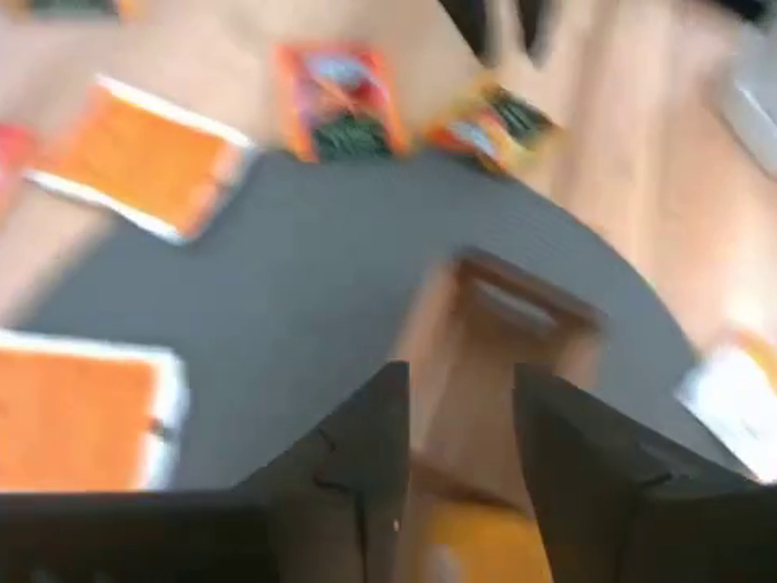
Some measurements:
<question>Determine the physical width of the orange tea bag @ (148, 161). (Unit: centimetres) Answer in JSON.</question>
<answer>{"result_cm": 8}</answer>
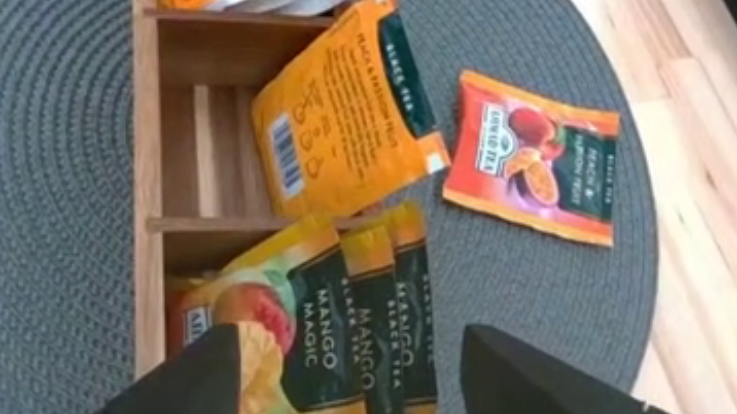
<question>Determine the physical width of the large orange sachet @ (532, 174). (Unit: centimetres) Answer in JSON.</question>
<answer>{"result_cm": 7}</answer>
